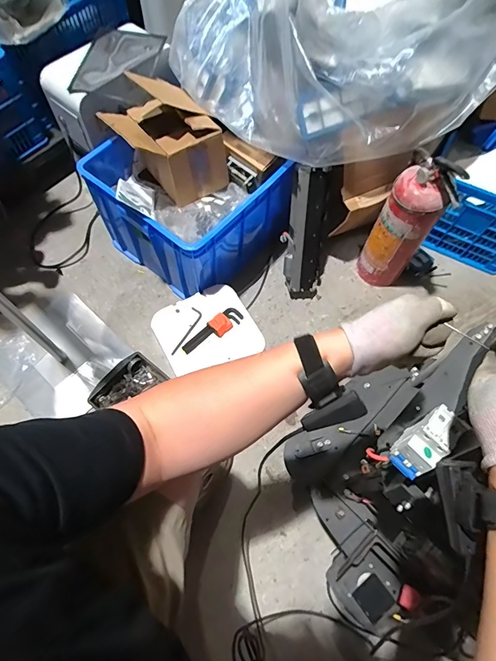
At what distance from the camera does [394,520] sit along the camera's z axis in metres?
0.753

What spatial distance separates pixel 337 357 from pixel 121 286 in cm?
91.7

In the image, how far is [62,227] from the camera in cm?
124.4

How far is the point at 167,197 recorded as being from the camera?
104.6 centimetres

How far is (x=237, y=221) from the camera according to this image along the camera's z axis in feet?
3.127

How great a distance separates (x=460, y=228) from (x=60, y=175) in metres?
1.297

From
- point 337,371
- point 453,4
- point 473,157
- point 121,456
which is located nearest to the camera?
point 121,456

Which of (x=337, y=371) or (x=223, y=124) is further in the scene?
(x=223, y=124)

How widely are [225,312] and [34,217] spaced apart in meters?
0.763

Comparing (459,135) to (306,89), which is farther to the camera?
(459,135)

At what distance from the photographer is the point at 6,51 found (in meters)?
1.009

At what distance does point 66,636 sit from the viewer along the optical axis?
236 millimetres

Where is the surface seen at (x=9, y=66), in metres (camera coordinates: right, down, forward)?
(-0.645, -0.715, 1.027)

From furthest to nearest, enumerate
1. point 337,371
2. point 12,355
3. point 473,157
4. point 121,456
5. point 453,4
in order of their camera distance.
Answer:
point 473,157
point 12,355
point 453,4
point 337,371
point 121,456

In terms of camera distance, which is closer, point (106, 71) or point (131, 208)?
point (131, 208)

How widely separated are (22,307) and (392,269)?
42.43 inches

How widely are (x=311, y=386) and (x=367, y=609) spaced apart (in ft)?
2.089

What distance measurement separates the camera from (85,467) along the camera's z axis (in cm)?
32.0

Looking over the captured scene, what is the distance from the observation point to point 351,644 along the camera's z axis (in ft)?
2.596

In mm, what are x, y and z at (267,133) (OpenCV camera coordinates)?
(48, -494, 954)

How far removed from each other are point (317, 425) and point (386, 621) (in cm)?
59.5

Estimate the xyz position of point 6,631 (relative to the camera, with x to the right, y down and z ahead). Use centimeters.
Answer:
(-13.1, 16.3, 20.6)

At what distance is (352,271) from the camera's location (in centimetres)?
120.2
